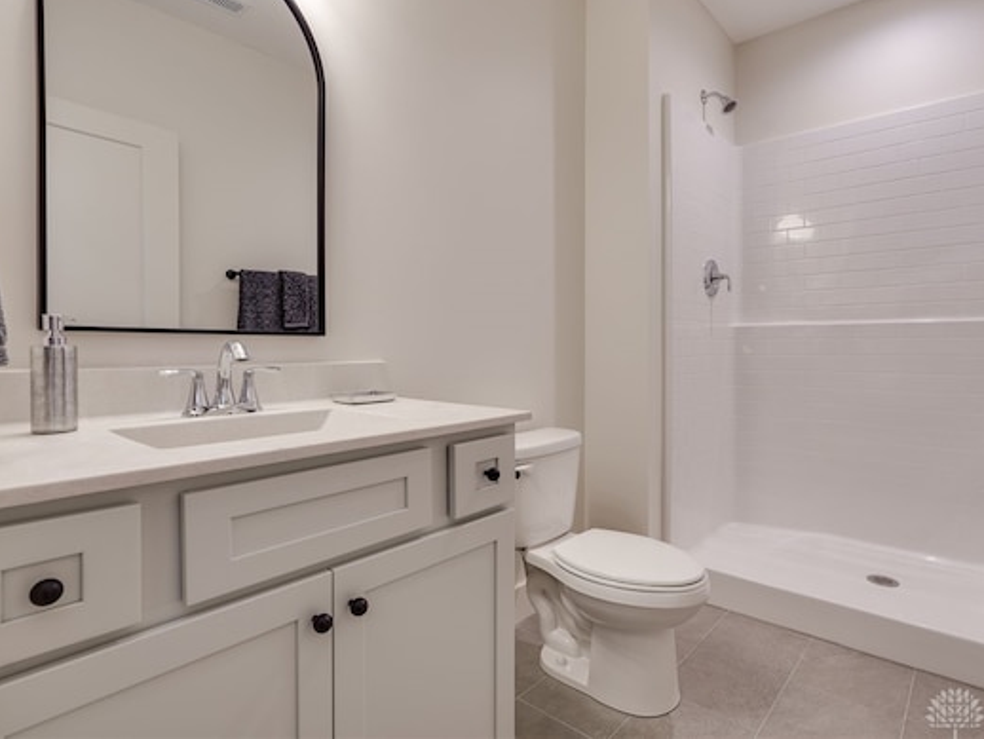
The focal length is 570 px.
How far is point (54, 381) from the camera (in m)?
0.912
